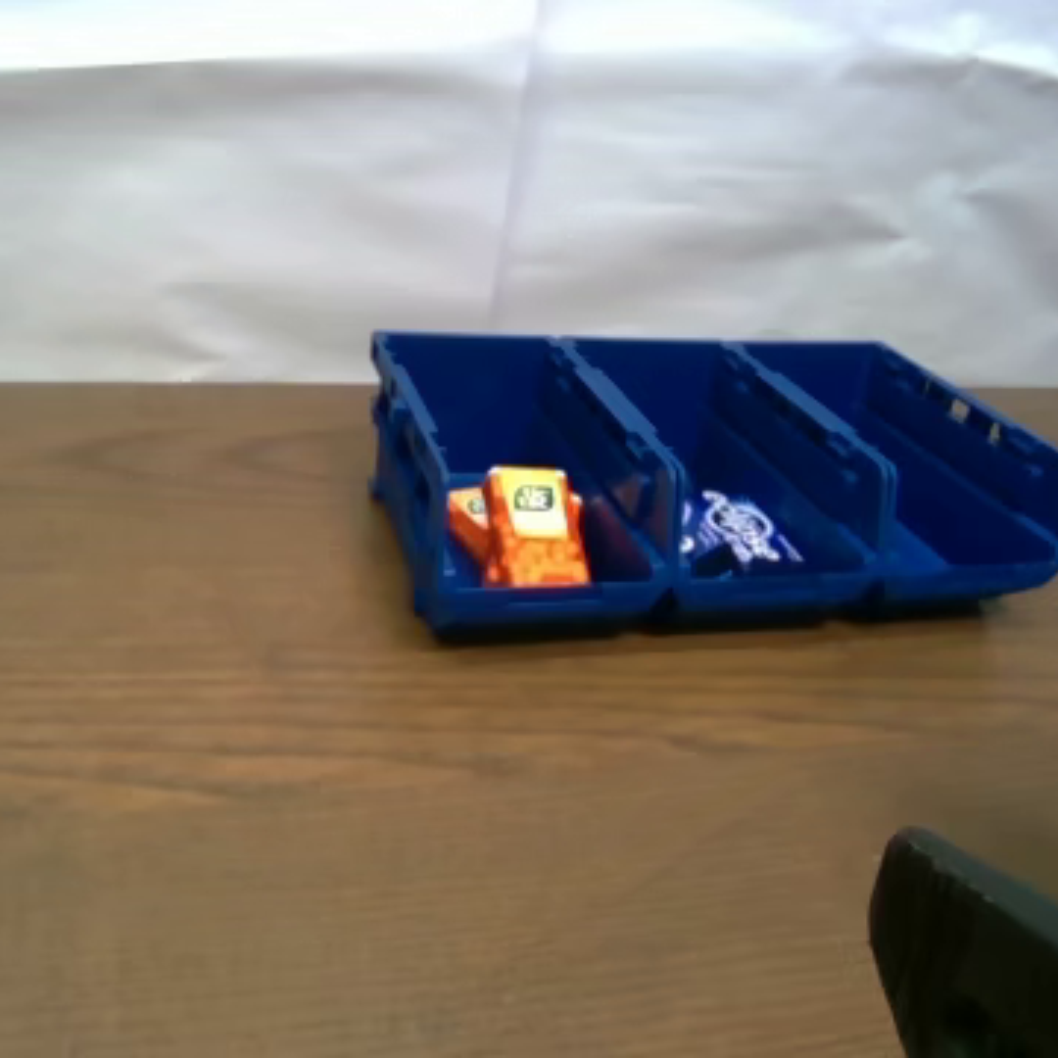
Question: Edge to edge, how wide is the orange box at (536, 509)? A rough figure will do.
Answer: I'd estimate 4 cm.

